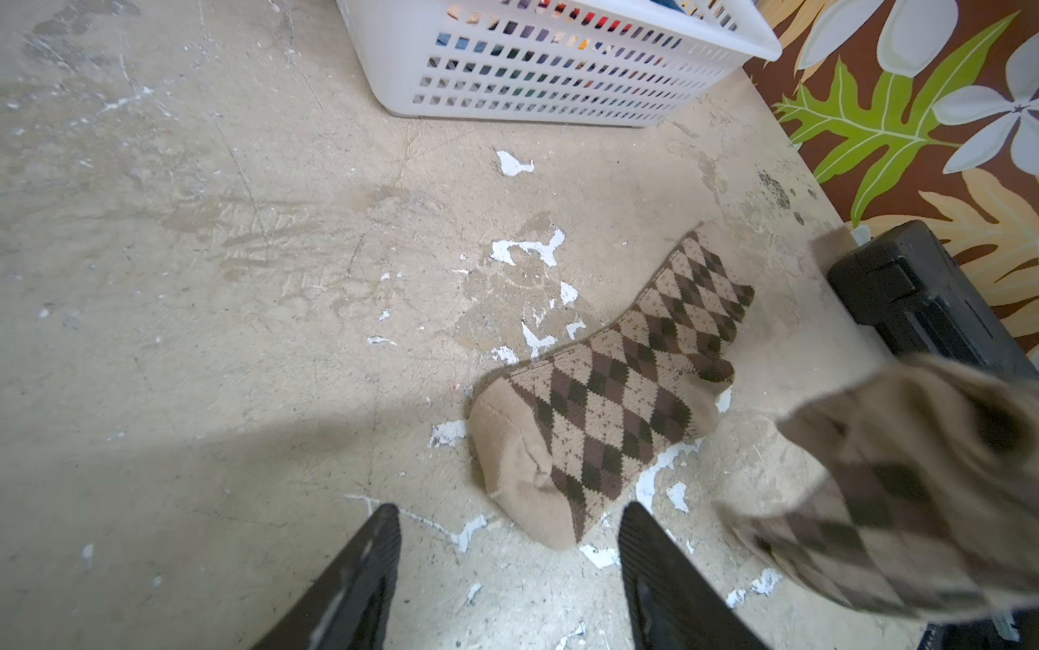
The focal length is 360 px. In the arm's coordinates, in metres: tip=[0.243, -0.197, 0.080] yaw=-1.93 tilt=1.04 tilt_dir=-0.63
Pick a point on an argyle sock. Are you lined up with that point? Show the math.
Argyle sock: pixel (571, 423)
Where the gripper would land if lowered vertically: (443, 529)
Offset right in the picture ≈ 0.063 m
Offset up in the picture ≈ 0.046 m
Picture right, in the arm's axes = (cos(yaw), sin(yaw)) = (cos(-1.93), sin(-1.93)) = (-0.352, -0.936)
Picture up, in the arm's axes = (-sin(yaw), cos(yaw)) = (0.936, -0.352)
Move = offset right · picture right + offset up · picture up = 0.063 · (-0.352, -0.936) + 0.046 · (0.936, -0.352) = (0.021, -0.075) m
Target = tip + move = (0.243, -0.197) + (0.021, -0.075) = (0.264, -0.272) m
Distance to move = √(0.021² + (-0.075)²) = 0.078 m
Lined up (within 0.02 m)? 0.078 ≥ 0.02, so no
